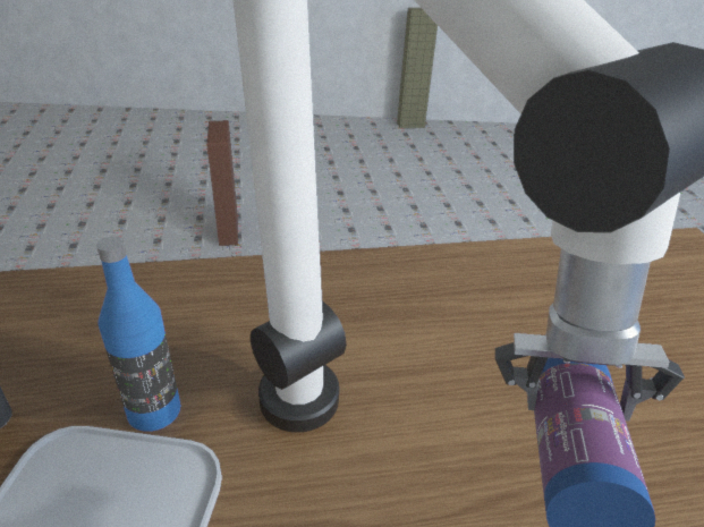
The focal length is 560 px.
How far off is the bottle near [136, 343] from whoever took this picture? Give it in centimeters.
69.8 cm.
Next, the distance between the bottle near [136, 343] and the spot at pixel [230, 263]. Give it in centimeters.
43.8 cm.
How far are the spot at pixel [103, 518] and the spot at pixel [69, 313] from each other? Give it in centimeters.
42.1 cm.
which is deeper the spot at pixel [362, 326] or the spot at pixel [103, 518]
The spot at pixel [362, 326].
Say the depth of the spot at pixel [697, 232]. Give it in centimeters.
129.2 cm.
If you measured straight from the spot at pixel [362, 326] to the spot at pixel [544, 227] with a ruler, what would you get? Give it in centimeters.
168.0 cm.
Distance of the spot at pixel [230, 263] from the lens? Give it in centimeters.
112.3 cm.
